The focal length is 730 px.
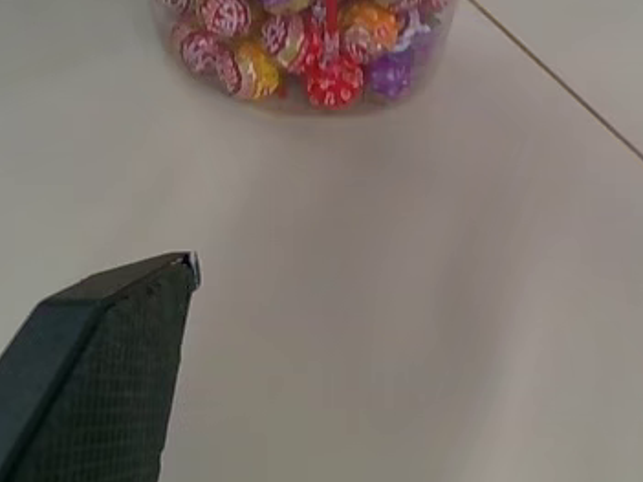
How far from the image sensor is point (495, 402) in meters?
0.21

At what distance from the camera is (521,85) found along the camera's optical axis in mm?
331

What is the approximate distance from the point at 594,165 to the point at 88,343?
0.27 meters

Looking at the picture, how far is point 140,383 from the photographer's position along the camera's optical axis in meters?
0.08

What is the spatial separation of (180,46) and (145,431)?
0.748 ft

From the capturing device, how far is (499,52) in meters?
0.35

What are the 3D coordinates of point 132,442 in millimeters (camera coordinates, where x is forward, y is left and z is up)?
(81, 20, -22)

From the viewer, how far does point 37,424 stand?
6.4 cm

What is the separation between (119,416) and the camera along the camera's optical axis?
0.256ft

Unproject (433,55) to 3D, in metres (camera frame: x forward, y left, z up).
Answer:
(0.292, -0.046, 0.076)

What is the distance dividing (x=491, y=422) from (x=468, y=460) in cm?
1.4

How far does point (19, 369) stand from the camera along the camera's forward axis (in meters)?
0.07

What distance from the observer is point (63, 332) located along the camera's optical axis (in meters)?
0.07

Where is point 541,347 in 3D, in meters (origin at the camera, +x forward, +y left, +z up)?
(0.221, -0.069, -0.033)

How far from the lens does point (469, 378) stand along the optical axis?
21.3cm

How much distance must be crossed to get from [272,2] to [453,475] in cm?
16.7

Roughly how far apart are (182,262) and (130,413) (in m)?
0.03
